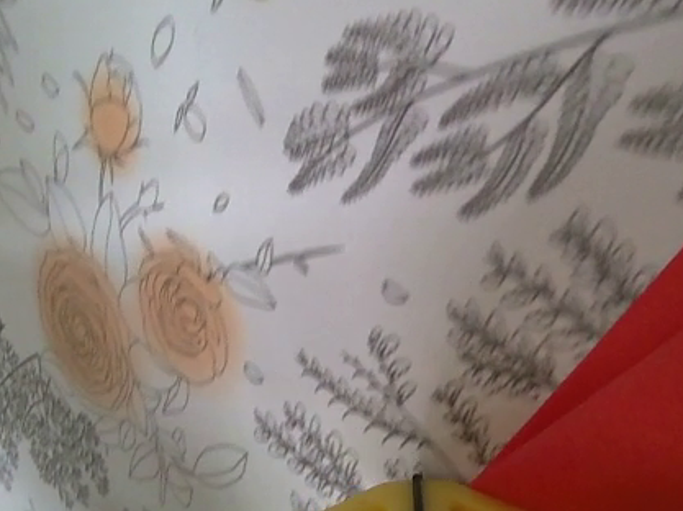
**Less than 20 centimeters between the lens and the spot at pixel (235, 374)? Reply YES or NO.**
YES

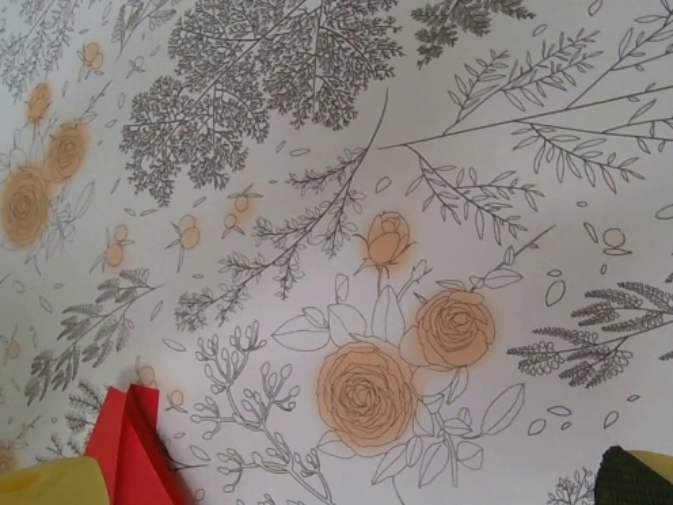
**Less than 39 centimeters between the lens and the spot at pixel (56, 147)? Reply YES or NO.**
YES

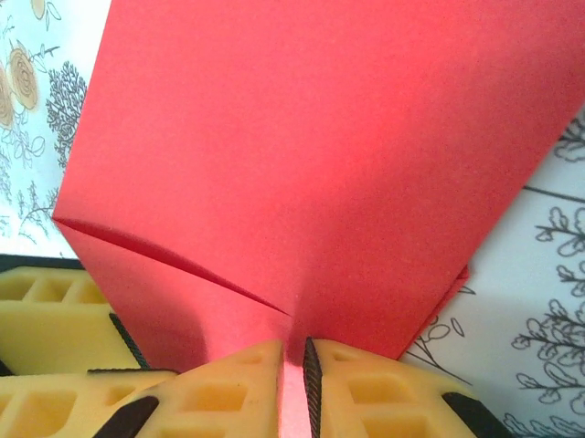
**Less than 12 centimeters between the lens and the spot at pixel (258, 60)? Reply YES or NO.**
YES

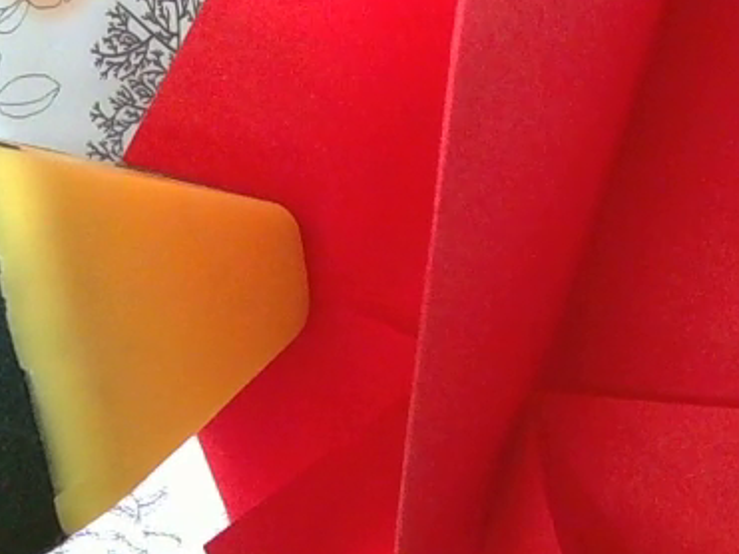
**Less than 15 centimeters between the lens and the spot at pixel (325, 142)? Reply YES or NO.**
YES

